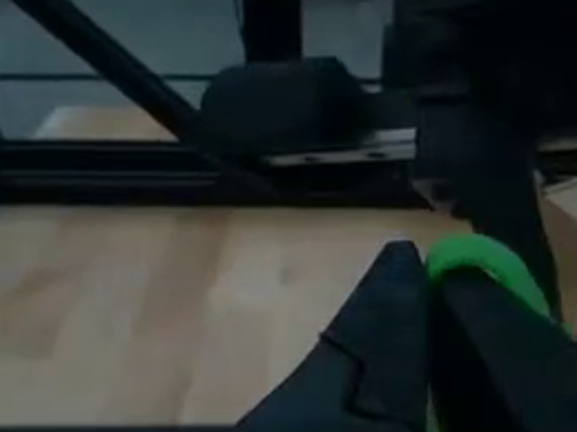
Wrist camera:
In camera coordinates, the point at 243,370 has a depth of 17 in.
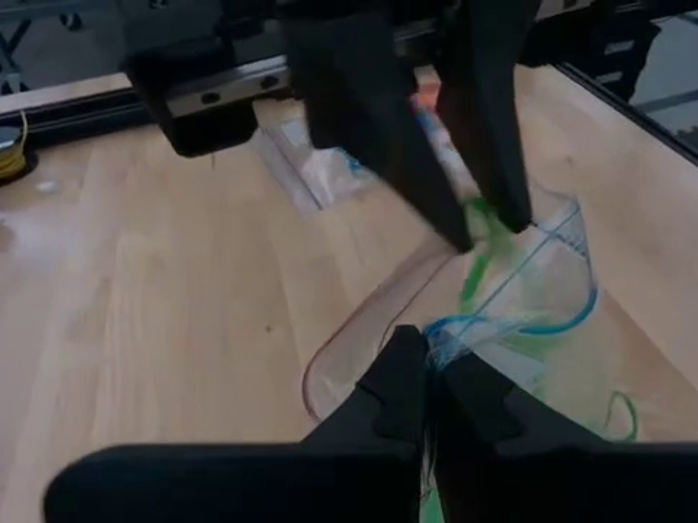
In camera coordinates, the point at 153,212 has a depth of 18 in.
